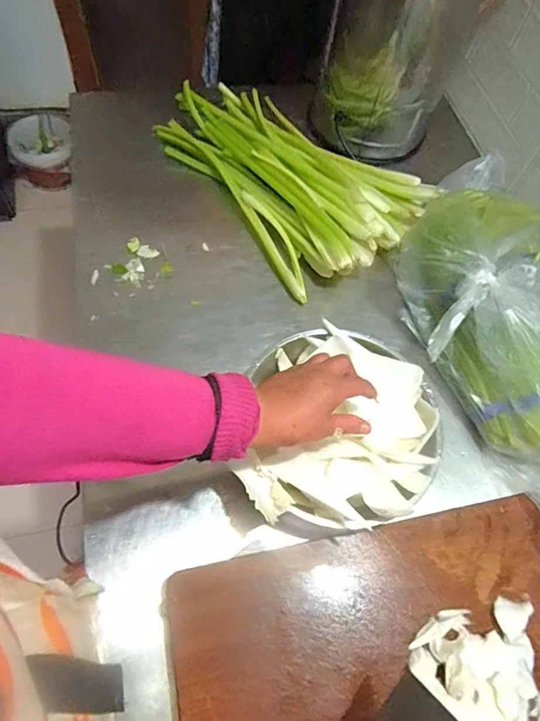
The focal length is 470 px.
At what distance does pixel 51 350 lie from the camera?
326mm

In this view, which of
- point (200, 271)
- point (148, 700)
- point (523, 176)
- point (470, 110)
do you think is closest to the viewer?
point (148, 700)

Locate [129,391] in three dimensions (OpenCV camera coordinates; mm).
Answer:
(-106, 23, 351)

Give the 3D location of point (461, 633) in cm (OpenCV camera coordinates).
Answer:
(20.8, 29.6, 50.6)

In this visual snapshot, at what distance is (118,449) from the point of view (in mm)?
353

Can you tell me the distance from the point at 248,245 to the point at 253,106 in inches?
11.87

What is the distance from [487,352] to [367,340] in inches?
6.20

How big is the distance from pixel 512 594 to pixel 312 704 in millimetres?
256

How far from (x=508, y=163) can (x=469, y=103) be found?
0.596ft

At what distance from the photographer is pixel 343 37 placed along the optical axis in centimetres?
82.0

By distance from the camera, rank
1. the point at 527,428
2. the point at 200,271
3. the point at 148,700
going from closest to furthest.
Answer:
the point at 148,700, the point at 527,428, the point at 200,271

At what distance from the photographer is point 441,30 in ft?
2.411

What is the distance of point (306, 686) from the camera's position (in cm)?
47.8

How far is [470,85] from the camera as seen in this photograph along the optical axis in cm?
93.4

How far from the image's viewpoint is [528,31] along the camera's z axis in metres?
0.803

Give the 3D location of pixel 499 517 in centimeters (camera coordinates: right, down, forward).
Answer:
(28.4, 19.4, 57.6)

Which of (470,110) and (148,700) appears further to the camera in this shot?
(470,110)

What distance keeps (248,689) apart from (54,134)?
1.978m

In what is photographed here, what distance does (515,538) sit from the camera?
1.852 feet

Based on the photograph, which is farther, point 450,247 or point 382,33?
point 382,33

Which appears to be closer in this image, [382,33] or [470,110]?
[382,33]

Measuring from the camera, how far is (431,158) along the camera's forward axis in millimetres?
1059

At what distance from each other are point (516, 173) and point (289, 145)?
42.3 centimetres
